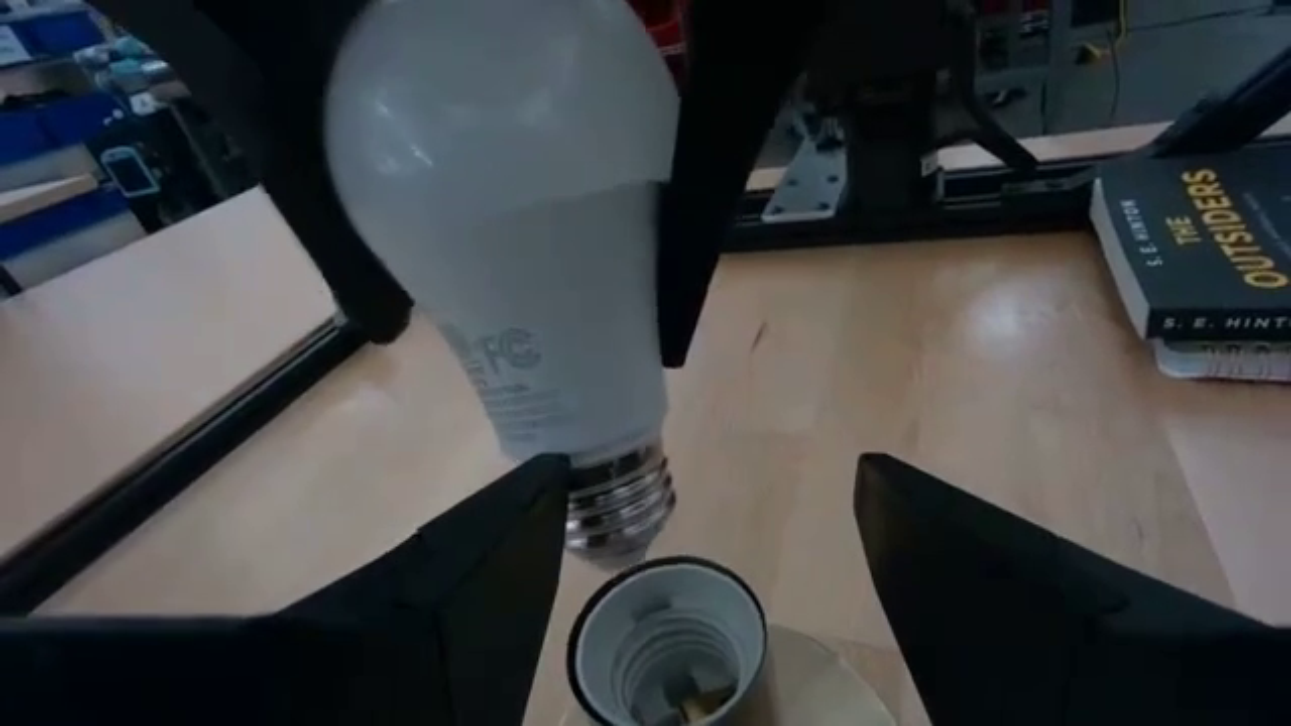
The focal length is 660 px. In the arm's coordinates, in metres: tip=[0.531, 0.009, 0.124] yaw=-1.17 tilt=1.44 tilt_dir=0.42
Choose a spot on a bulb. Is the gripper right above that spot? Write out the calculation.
Bulb: at (515, 232)
Where the gripper would land: (743, 655)
Error right in the picture ≈ -0.020 m
Error up in the picture ≈ 0.000 m
Picture right, in the arm's axes = (cos(yaw), sin(yaw)) = (cos(-1.17), sin(-1.17)) = (0.390, -0.921)
Picture up, in the arm's axes = (-sin(yaw), cos(yaw)) = (0.921, 0.390)
Move = error right × picture right + error up × picture up = -0.020 × (0.390, -0.921) + 0.000 × (0.921, 0.390) = (-0.008, 0.018) m
Goal = tip + move = (0.531, 0.009) + (-0.008, 0.018) = (0.523, 0.027) m
Distance to move = √((-0.008)² + 0.018²) = 0.01970 m
Lined up (within 0.02 m)? 0.01970 < 0.02, so yes
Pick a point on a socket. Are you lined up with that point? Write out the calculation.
Socket: at (668, 644)
Where the gripper would land: (743, 655)
Error right in the picture ≈ -0.015 m
Error up in the picture ≈ 0.006 m
Picture right, in the arm's axes = (cos(yaw), sin(yaw)) = (cos(-1.17), sin(-1.17)) = (0.390, -0.921)
Picture up, in the arm's axes = (-sin(yaw), cos(yaw)) = (0.921, 0.390)
Move = error right × picture right + error up × picture up = -0.015 × (0.390, -0.921) + 0.006 × (0.921, 0.390) = (0.000, 0.016) m
Goal = tip + move = (0.531, 0.009) + (0.000, 0.016) = (0.531, 0.025) m
Distance to move = √(0.000² + 0.016²) = 0.016 m
Lined up (within 0.02 m)? 0.016 < 0.02, so yes
